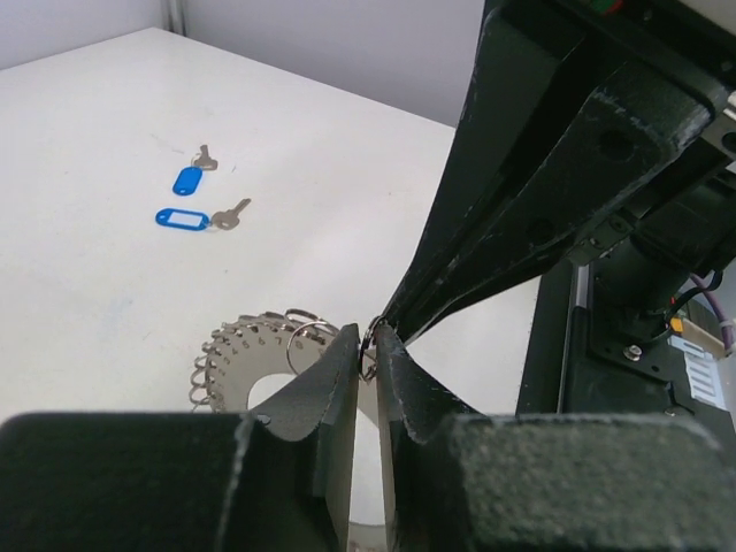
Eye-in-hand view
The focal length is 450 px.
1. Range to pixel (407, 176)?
21.3 inches.
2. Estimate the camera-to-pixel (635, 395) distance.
14.1 inches.
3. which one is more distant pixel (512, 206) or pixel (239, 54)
Pixel (239, 54).
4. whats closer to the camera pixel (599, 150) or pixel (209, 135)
Pixel (599, 150).
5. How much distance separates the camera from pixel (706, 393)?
14.7 inches.
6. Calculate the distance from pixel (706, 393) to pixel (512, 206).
14.3 inches.
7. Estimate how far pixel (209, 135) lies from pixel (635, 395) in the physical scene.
20.3 inches.
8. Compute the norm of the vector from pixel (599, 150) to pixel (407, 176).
17.7 inches.
